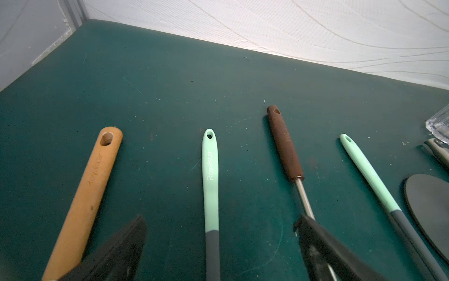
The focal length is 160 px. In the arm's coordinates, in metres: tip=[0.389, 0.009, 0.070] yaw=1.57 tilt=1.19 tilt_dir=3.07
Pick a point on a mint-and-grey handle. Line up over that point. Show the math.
Mint-and-grey handle: at (389, 203)
Spot straight below the gripper: (211, 240)
Gap right in the picture ~ 0.210 m
Gap up in the picture ~ 0.040 m
Picture right, in the arm's axes = (cos(yaw), sin(yaw)) = (cos(1.57), sin(1.57)) = (0.001, 1.000)
Picture up, in the arm's axes = (-sin(yaw), cos(yaw)) = (-1.000, 0.001)
Move = gap right * picture right + gap up * picture up = 0.210 * (0.001, 1.000) + 0.040 * (-1.000, 0.001) = (-0.040, 0.210) m
Target = tip + move = (0.389, 0.009) + (-0.040, 0.210) = (0.349, 0.219) m
Length of the move = sqrt((-0.040)**2 + 0.210**2) = 0.214 m
Lined up before moving (within 0.02 m)? 0.214 >= 0.02, so no
